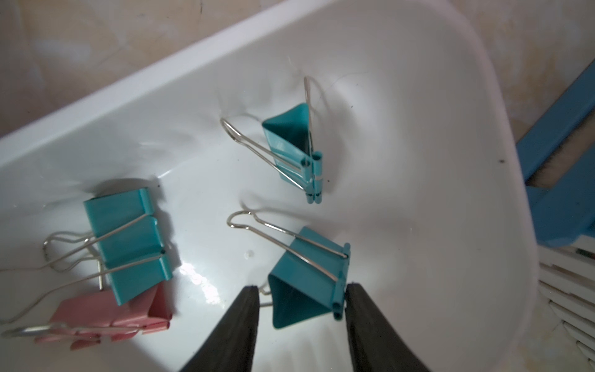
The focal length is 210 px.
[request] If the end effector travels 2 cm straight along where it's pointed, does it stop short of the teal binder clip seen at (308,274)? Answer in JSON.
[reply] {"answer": false}
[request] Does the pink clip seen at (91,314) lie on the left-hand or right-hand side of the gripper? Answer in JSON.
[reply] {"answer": "left"}
